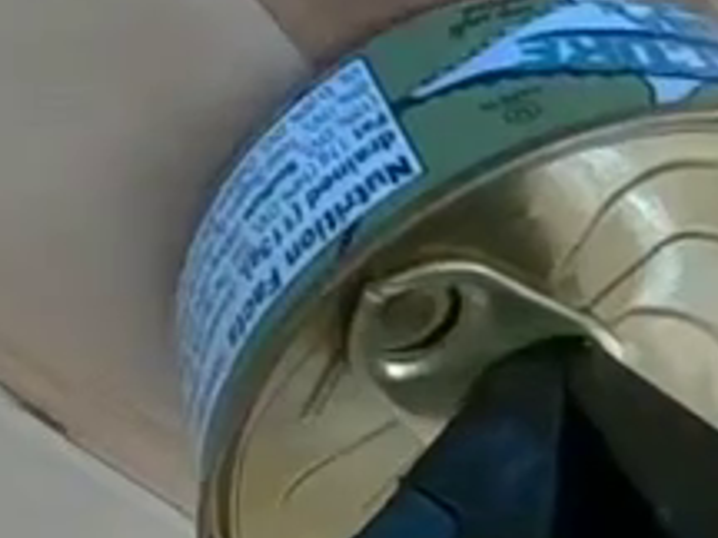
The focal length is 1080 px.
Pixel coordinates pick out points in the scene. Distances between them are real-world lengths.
Please estimate how far the spot at pixel (101, 81) lies from the spot at pixel (61, 353). around 3.4 cm
Identify whichever of the spot at pixel (669, 363) and the spot at pixel (387, 240) lies farther from the camera. the spot at pixel (669, 363)
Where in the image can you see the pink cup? I can't tell, because I don't see any pink cup.
Please estimate how far the gold-topped tin at pixel (606, 303) lies from the spot at pixel (101, 97). around 5.5 cm
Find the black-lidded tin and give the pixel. I can't tell, because I don't see any black-lidded tin.
